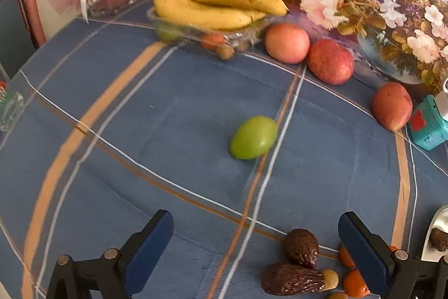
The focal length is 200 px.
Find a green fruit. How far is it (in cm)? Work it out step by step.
Location: (255, 136)
Edges: (235, 157), (273, 119)
Size in pixels = sqrt((273 - 235)^2 + (157 - 119)^2) = 54 px
Physical size: about 5.2 cm
Depth = focal length * physical size / size in pixels = 200 * 5.2 / 54 = 19.3 cm
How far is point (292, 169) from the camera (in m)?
0.21
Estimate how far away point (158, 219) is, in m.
0.09
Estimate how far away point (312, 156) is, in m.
0.22
